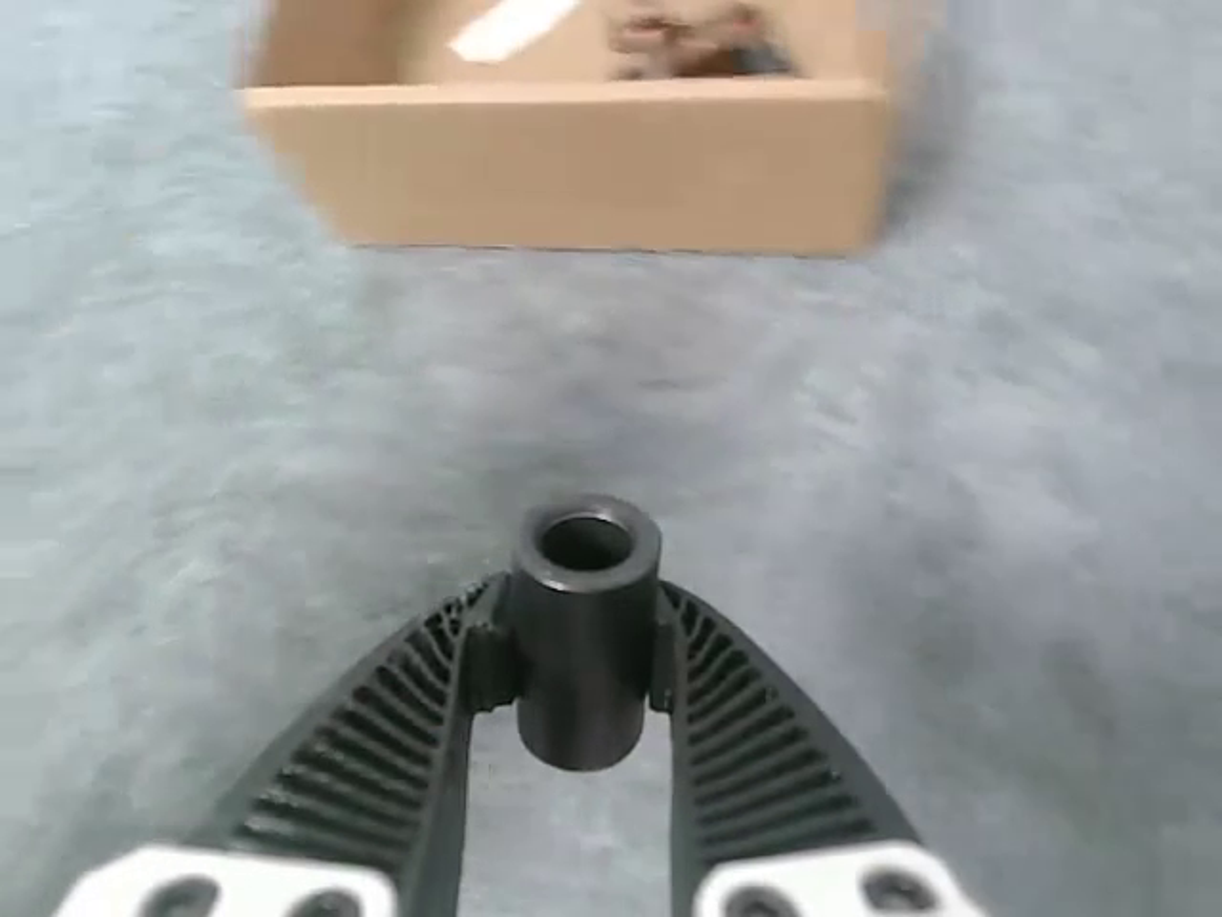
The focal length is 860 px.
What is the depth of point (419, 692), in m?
0.103
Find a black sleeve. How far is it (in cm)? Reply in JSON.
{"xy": [583, 619], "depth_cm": 11.2}
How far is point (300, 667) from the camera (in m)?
0.251
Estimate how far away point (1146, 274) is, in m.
0.262
